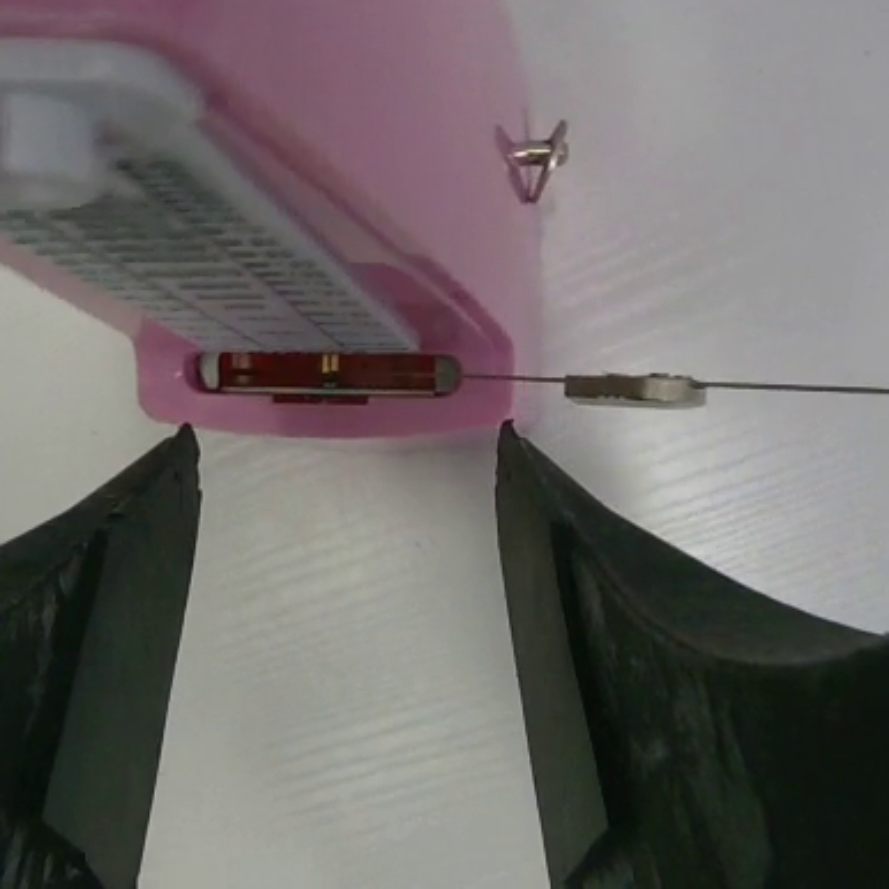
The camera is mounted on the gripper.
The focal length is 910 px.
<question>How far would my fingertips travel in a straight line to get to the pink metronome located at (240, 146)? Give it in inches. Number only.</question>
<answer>3.2</answer>
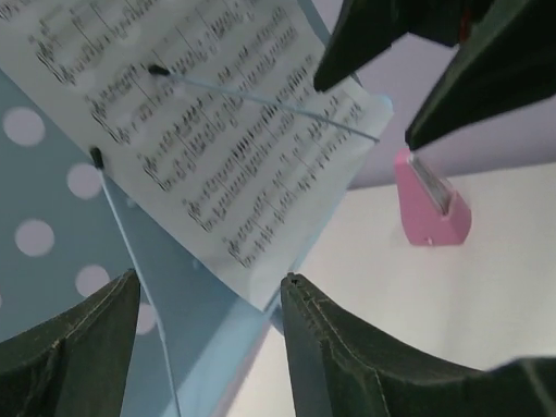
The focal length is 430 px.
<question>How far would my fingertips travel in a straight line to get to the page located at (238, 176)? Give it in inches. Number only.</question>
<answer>6.9</answer>
